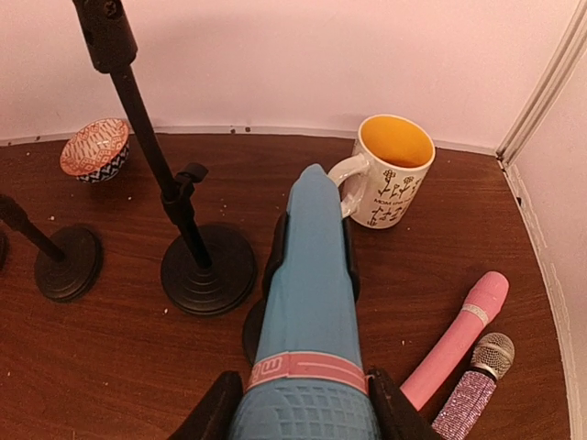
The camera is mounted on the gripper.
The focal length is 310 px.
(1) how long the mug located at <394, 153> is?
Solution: 0.136 meters
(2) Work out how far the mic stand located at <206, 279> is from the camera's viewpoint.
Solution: 0.322 meters
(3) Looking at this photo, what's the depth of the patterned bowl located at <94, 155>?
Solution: 0.421 meters
